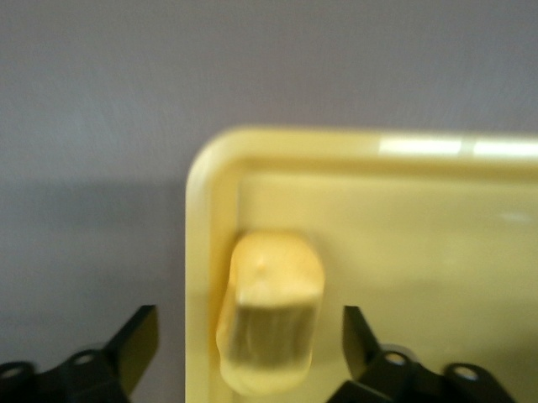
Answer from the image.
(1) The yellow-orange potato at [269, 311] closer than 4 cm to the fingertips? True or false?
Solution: true
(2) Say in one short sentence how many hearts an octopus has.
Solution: An octopus has three hearts.
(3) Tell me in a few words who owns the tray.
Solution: Can't tell from the photo
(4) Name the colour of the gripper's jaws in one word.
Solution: Black
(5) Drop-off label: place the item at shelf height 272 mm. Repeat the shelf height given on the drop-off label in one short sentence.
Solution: The shelf height is 272 mm.
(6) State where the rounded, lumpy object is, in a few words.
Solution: In the tray
